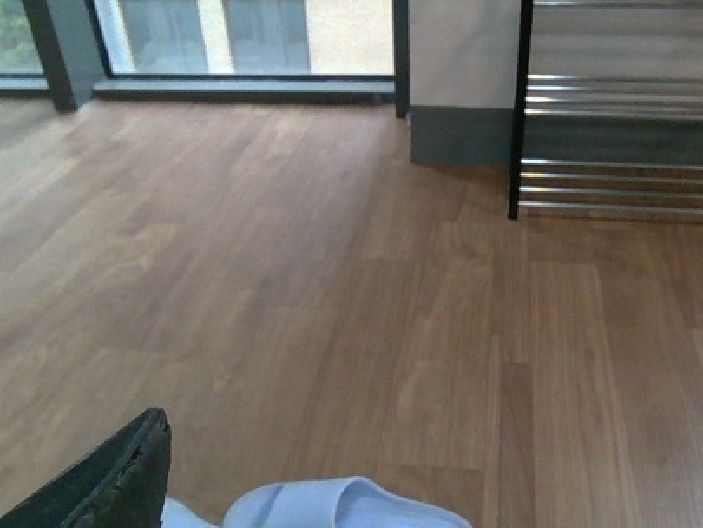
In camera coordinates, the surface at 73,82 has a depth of 76.9 in.
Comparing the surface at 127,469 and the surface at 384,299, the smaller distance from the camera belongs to the surface at 127,469.
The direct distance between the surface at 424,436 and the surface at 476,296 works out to 11.5 in.
